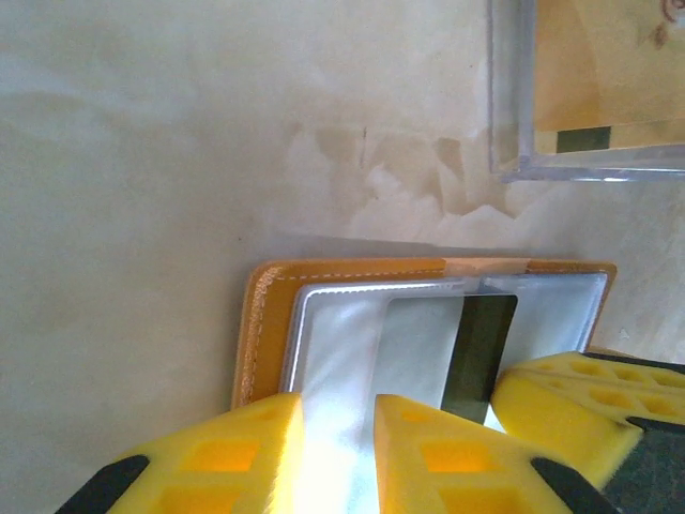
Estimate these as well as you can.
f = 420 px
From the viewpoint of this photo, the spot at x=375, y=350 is 10.6 centimeters away.
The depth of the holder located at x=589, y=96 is 10.7 centimeters.
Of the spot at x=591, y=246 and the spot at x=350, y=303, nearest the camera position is the spot at x=350, y=303.
